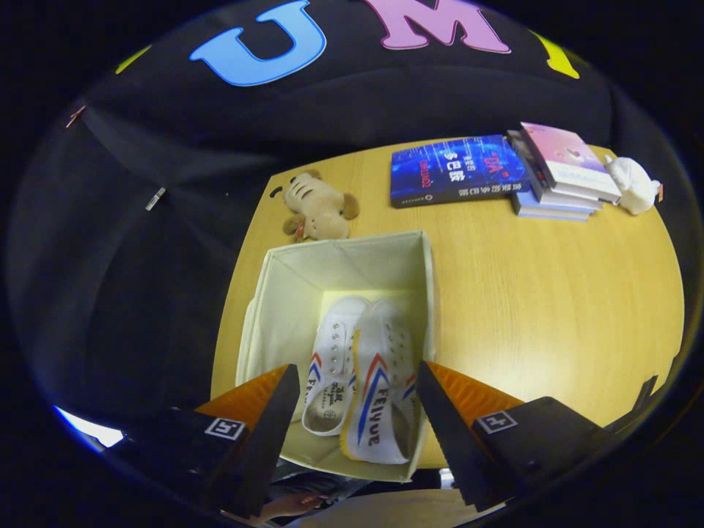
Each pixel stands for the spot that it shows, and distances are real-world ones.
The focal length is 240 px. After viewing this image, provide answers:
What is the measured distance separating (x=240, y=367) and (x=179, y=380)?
789mm

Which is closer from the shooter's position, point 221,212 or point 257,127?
point 257,127

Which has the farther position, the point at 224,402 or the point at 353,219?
the point at 353,219

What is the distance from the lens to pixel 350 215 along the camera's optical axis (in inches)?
19.68

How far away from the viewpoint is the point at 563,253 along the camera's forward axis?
293 millimetres

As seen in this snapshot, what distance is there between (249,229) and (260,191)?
278 mm

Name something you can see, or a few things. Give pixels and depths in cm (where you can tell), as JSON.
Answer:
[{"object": "blue book", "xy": [457, 170], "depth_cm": 39.4}, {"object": "small white figurine", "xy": [634, 186]}, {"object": "brown plush toy", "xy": [319, 207], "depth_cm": 46.6}, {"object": "cream fabric storage box", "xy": [292, 279], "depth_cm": 34.2}]

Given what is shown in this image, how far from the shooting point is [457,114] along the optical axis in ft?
1.570

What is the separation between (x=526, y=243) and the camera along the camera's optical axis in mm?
332

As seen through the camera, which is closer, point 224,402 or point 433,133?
point 224,402

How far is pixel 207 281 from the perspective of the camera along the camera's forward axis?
0.878 metres

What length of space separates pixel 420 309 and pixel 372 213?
0.840ft

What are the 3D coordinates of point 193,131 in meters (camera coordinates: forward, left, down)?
(0.550, 0.533, -0.516)

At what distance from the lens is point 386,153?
58.0 cm

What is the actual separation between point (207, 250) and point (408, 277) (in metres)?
0.905

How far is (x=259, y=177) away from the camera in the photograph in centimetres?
79.0

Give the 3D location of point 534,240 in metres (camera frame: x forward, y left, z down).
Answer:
(0.328, -0.315, -0.052)

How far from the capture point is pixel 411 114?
0.512 metres
